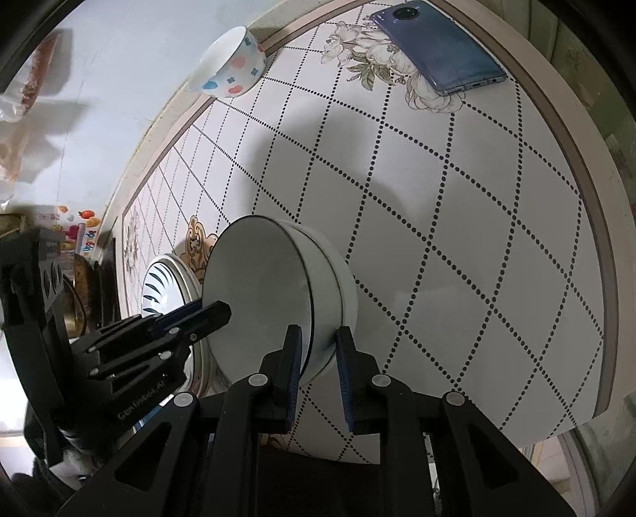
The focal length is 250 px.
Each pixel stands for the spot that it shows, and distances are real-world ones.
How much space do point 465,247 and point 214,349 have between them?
19.5cm

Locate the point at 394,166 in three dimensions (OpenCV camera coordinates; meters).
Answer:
(0.060, -0.079, 0.170)

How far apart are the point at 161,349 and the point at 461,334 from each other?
7.54 inches

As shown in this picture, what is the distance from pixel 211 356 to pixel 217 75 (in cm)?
32.2

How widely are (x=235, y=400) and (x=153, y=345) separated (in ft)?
0.267

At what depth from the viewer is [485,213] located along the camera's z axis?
0.137 metres

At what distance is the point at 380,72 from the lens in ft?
0.553

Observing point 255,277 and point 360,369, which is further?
point 255,277

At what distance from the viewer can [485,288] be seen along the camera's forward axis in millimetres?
138

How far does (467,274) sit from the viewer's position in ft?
0.477

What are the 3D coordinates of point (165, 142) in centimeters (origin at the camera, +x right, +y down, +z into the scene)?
(-30.9, -25.9, 38.2)

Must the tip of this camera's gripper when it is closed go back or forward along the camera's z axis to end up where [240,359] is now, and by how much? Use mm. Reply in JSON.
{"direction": "forward", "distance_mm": 36}

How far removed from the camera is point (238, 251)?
155 millimetres

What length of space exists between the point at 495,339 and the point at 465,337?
0.024m

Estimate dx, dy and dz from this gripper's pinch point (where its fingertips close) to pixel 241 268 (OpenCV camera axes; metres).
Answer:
(-0.052, -0.037, 0.031)

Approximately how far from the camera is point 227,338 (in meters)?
0.171

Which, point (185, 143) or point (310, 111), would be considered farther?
point (185, 143)

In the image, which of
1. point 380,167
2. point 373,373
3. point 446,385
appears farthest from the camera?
point 380,167

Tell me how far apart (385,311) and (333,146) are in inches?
5.72

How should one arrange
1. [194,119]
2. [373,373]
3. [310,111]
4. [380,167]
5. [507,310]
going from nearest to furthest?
[373,373] < [507,310] < [380,167] < [310,111] < [194,119]

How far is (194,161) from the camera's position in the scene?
12.31 inches

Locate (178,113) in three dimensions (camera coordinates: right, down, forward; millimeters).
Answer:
(-264, -299, 341)

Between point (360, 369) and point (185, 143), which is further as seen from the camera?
point (185, 143)

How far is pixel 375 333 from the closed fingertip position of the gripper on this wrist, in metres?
0.068

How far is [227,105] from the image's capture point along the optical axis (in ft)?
0.917

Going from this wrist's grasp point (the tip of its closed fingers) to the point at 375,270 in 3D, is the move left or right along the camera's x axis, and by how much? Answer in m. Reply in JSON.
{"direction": "right", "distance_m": 0.043}

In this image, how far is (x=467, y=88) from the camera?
0.130 m
